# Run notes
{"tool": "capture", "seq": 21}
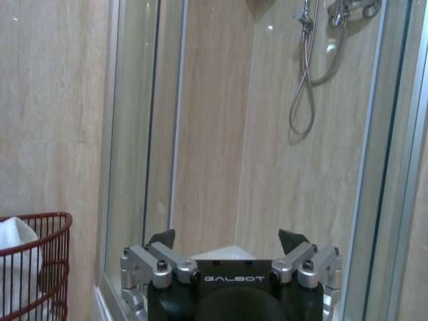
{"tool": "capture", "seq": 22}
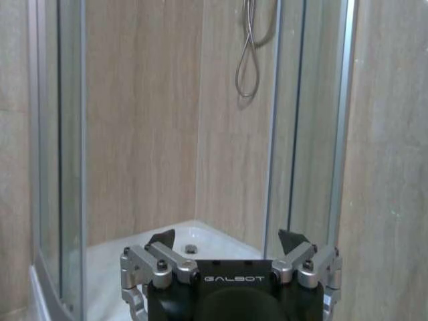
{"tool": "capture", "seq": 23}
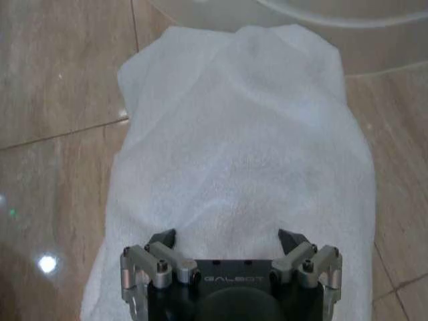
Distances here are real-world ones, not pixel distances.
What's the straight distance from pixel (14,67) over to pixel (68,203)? 9.8 in.
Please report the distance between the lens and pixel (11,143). 14.9 in.
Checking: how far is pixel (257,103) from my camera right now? 10.8 in.
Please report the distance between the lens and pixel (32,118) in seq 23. 15.4 in.
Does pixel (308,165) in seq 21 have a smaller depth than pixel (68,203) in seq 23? No.
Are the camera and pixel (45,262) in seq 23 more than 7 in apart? Yes.
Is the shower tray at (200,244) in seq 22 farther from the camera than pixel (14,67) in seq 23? Yes.
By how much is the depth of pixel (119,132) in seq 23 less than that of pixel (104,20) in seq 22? 24.4 in.
